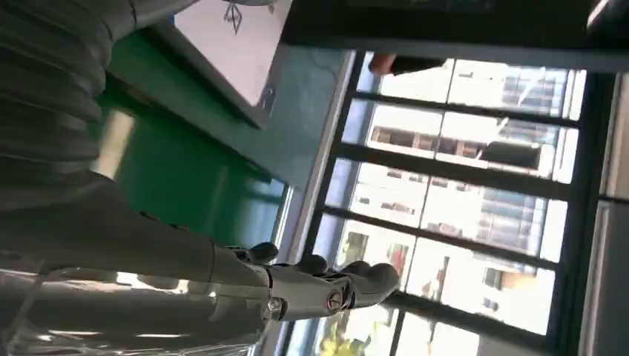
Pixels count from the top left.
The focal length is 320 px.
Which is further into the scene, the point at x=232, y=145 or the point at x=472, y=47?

The point at x=232, y=145

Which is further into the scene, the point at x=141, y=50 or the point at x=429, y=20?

The point at x=429, y=20

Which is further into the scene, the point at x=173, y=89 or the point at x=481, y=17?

The point at x=481, y=17

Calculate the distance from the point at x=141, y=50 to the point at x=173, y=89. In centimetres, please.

5.8 cm

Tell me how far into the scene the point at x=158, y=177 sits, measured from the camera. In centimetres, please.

42.3 cm

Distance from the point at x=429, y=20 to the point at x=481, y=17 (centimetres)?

6.7 cm

